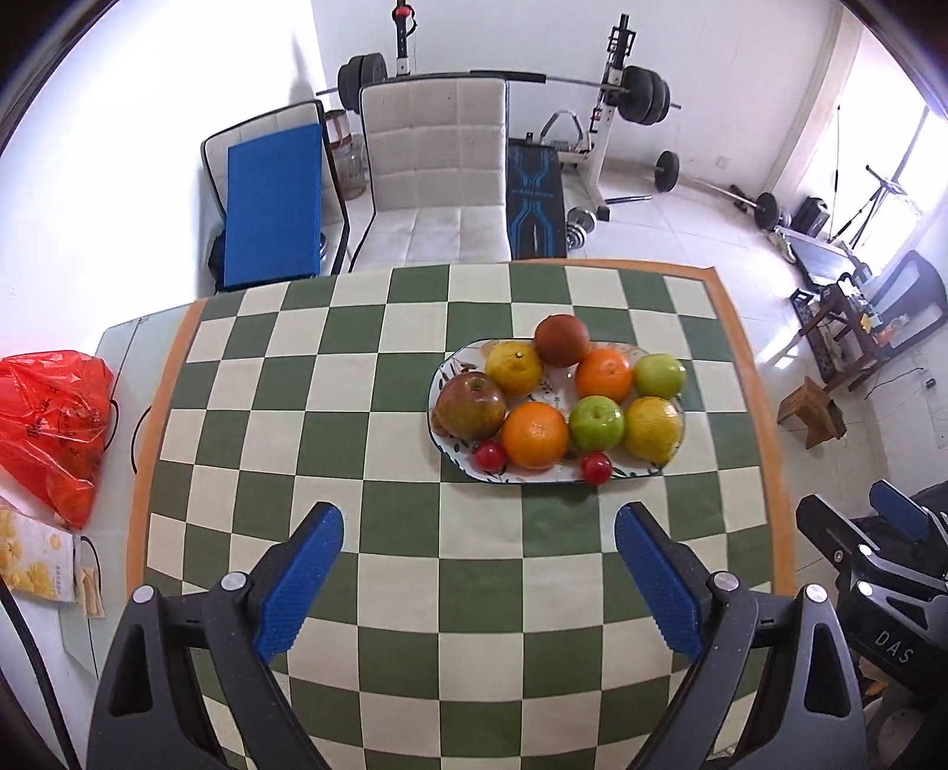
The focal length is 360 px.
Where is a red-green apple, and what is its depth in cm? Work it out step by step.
Location: (471, 404)
Opposite edges: (460, 440), (484, 373)
Apparent size = sqrt((484 - 460)^2 + (440 - 373)^2) = 71 px
Physical size: about 6.5 cm
Depth = focal length * physical size / apparent size = 360 * 6.5 / 71 = 33.0 cm
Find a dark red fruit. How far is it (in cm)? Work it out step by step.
Location: (561, 339)
Opposite edges: (536, 351), (587, 329)
Apparent size = sqrt((587 - 536)^2 + (351 - 329)^2) = 56 px
Physical size: about 5.7 cm
Depth = focal length * physical size / apparent size = 360 * 5.7 / 56 = 36.6 cm
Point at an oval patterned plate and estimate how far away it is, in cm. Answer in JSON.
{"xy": [451, 452], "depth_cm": 33.9}
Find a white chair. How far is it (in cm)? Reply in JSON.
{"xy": [436, 178], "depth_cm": 90.4}
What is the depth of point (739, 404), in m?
0.390
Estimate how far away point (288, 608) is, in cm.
7.0
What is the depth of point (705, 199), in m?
1.859
